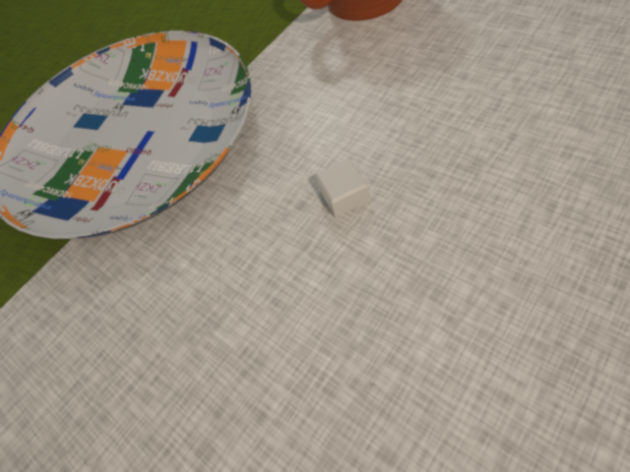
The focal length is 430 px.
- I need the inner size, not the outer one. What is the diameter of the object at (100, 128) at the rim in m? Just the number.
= 0.211
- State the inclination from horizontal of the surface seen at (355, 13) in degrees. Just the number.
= 85
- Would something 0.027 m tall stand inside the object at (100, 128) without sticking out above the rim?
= nope
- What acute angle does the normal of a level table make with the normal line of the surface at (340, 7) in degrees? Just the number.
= 85
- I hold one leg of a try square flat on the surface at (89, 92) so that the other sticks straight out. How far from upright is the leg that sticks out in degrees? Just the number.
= 19
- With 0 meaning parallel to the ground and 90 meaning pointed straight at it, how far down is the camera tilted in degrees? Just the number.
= 56
